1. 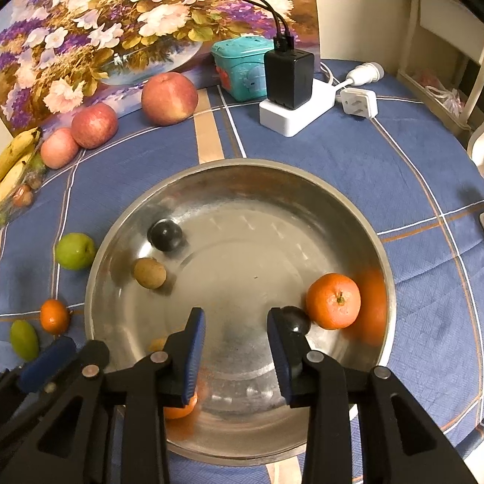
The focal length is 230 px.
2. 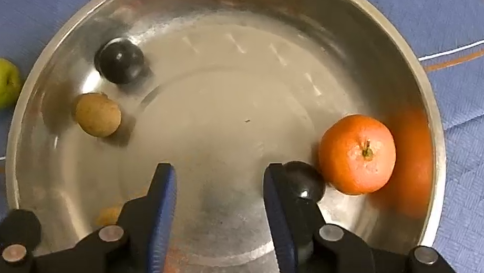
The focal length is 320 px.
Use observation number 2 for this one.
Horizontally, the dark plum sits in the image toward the left.
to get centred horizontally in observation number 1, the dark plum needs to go right.
